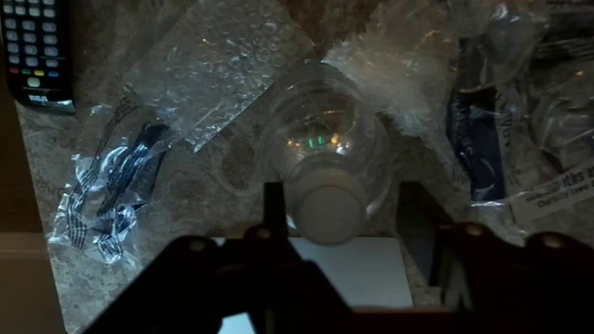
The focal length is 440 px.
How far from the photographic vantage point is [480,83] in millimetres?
265

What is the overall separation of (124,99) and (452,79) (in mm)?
240

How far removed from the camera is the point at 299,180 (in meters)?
0.175

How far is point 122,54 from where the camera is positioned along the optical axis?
1.102 feet

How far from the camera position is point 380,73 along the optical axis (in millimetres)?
276

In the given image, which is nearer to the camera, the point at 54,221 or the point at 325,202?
the point at 325,202

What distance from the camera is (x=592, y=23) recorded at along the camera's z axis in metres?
0.291

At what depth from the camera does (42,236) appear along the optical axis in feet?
3.529

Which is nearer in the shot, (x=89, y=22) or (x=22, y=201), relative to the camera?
(x=89, y=22)

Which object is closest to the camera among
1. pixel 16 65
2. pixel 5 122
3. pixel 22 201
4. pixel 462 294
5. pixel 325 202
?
pixel 462 294

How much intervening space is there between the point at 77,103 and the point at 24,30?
68mm

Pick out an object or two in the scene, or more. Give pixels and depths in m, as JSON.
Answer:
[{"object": "white cap", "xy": [330, 214], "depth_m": 0.166}, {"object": "remote", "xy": [32, 22], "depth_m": 0.301}]

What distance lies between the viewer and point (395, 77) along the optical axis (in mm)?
274

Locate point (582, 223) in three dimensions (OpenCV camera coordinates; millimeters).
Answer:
(228, 45, 379)

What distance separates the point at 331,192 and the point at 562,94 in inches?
8.55

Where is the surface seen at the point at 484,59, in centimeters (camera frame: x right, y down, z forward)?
(10.5, -6.1, 25.8)

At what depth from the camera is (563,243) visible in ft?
0.400

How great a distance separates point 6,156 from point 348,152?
1.050m
